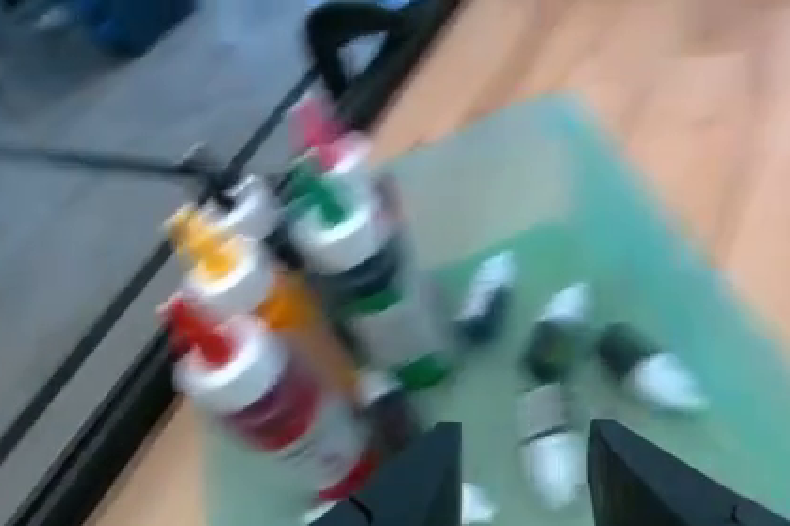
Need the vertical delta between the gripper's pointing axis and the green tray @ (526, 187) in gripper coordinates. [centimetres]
up by 2.5
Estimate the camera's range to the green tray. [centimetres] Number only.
30.5
